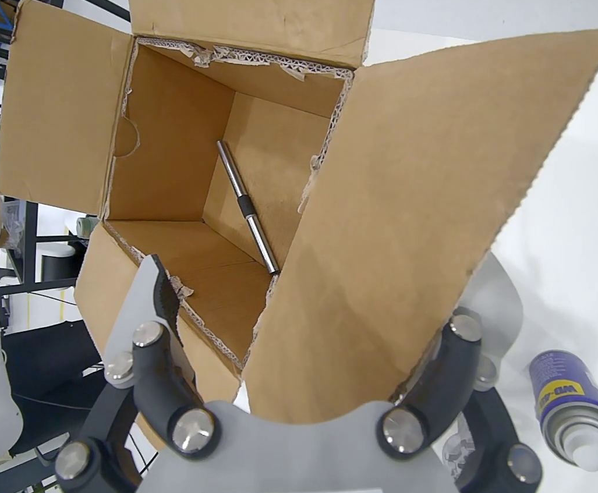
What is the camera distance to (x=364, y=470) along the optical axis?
0.058m

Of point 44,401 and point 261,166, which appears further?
point 44,401

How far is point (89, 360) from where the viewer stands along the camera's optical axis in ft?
3.122

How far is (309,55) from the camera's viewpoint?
171 millimetres

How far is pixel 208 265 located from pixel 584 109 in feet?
1.352

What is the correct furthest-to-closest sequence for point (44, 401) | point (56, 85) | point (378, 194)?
point (44, 401) → point (56, 85) → point (378, 194)

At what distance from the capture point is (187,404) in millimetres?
69

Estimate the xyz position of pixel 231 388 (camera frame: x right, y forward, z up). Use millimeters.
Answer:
(-55, 234, -114)

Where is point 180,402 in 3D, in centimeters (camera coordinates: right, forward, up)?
(-2.8, 6.9, -3.7)

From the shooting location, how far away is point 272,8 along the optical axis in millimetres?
176

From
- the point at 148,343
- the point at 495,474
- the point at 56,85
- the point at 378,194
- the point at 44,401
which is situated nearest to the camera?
the point at 495,474

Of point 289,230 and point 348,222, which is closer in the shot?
point 348,222

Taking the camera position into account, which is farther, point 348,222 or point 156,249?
point 156,249

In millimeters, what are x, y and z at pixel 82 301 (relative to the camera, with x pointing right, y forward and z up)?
(-284, 378, -74)

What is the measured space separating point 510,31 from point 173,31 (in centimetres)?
91.7

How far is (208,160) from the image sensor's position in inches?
17.78

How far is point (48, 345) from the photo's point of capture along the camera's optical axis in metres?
0.877

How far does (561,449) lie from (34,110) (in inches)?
22.23

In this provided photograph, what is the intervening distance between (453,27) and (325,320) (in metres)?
1.038

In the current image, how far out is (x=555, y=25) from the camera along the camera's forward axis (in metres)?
0.620

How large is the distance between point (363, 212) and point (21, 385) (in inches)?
43.89

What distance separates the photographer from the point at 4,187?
1.071ft

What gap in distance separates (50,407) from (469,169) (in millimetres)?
1179
